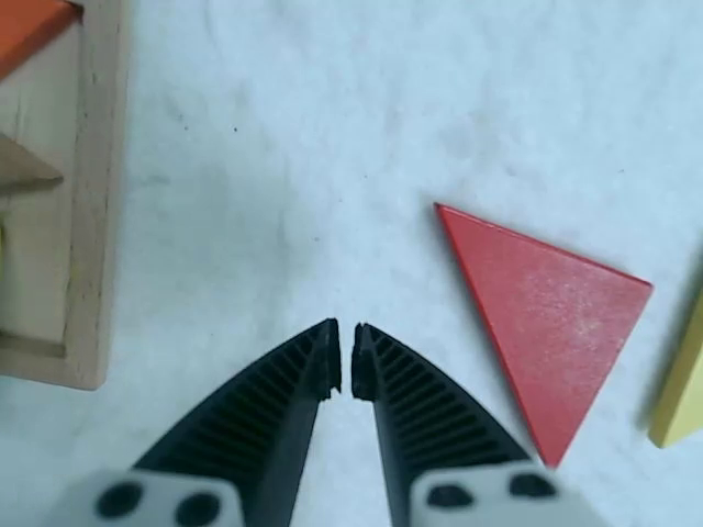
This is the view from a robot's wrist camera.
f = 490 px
Along the viewing direction, how far away is the surface at (548, 287)? Use inches.
About 6 inches.
Which lies at a shorter distance from the camera: the surface at (314, 97) or the surface at (332, 449)?
The surface at (314, 97).
From this vantage point, how far off is the surface at (406, 169)? Use inches.
About 6 inches.
How far is the surface at (546, 343) from me, looking through this camera? Use inches.
About 6 inches.
Estimate, in the real 3D scene, the distance from the surface at (332, 449) to the surface at (548, 287). Use inches.
About 3 inches.
how far away is the surface at (452, 302) from the camera in this shot
Use inches.
About 6 inches.
If I drew a straight line from the surface at (21, 125) to the surface at (452, 302), how long would it be? Use inches.
About 5 inches.
Depth reading at the surface at (21, 125)? Use inches.
About 5 inches.
